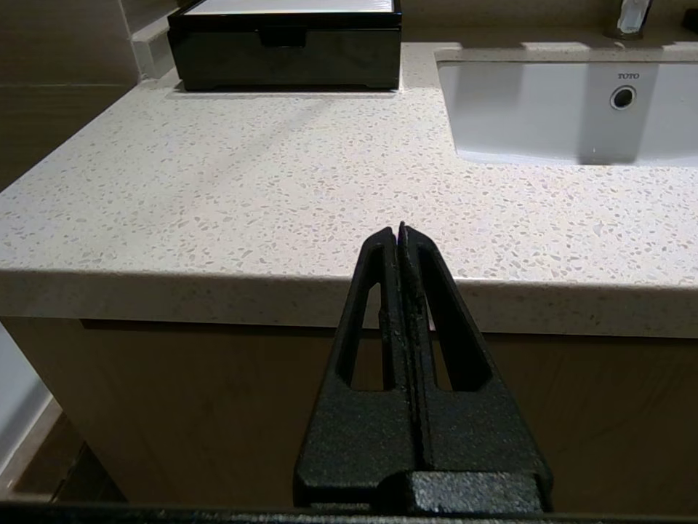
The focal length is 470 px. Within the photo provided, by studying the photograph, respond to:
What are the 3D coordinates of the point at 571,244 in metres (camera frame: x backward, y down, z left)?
(-0.264, -0.010, -0.126)

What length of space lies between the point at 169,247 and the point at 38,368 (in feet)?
0.59

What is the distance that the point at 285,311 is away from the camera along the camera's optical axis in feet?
0.88

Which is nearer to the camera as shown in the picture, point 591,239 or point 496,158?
point 591,239

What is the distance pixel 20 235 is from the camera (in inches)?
11.44

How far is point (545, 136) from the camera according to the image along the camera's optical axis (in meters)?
0.63

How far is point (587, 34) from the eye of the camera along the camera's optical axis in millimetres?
614

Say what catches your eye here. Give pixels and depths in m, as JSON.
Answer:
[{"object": "worktop", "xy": [257, 190], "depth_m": 0.321}, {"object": "box", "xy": [289, 58], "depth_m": 0.447}]

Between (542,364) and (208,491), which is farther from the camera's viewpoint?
(208,491)

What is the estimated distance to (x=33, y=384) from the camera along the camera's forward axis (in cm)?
48.7

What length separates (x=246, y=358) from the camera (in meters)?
0.32

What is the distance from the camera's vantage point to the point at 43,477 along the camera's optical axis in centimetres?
43.7

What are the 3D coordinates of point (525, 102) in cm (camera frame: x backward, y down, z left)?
(-60.6, -20.3, -22.7)

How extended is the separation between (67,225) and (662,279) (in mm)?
342

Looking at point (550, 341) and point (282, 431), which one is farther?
point (282, 431)

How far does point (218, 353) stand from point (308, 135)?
0.18 meters

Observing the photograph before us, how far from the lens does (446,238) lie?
0.27 metres

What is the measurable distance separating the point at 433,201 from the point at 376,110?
0.16 metres
